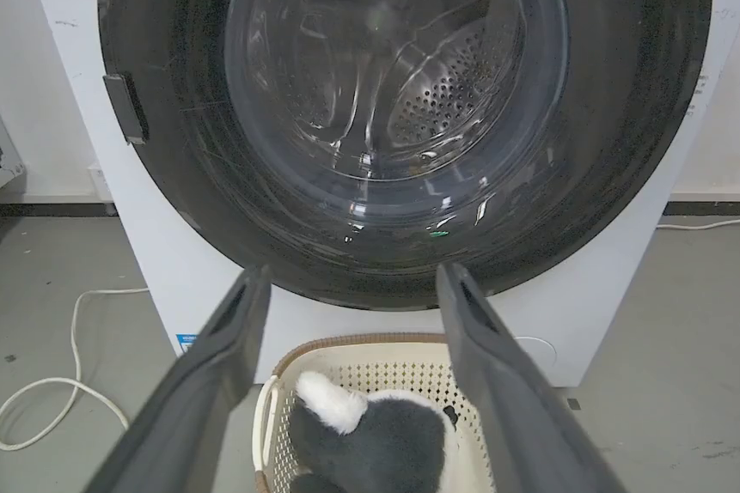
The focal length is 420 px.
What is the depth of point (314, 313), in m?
0.551
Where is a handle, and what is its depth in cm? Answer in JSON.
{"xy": [125, 108], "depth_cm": 35.5}
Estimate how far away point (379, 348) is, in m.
0.565
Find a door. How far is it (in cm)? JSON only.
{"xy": [618, 126], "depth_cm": 35.4}
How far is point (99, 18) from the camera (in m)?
0.311
